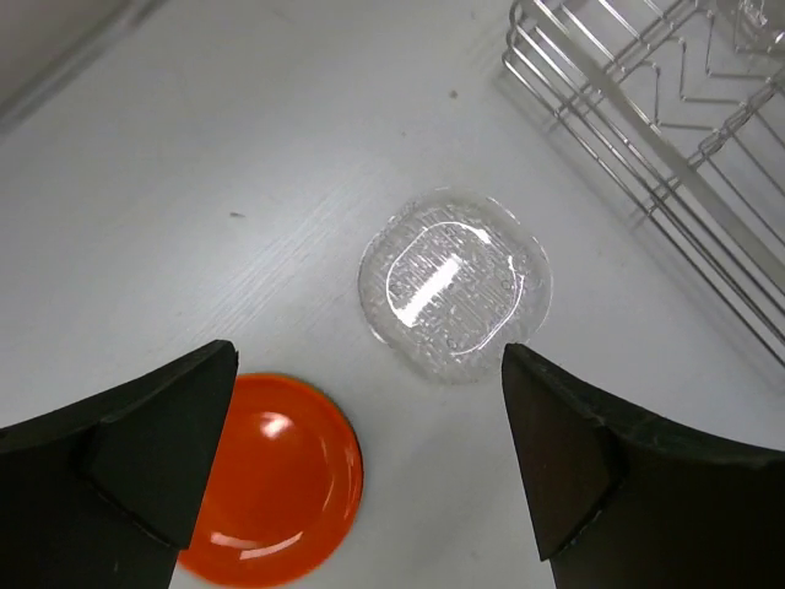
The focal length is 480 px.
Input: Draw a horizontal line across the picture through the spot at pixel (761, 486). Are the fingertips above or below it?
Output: In the picture, the fingertips are above the spot at pixel (761, 486).
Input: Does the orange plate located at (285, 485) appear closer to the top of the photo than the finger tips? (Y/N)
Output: N.
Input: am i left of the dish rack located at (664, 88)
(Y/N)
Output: Y
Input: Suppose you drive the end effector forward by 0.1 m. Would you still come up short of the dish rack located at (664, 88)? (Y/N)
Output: Y
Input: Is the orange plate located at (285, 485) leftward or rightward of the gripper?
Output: Left, no doubt.
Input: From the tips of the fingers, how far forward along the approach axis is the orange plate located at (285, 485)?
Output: 1.4 in.
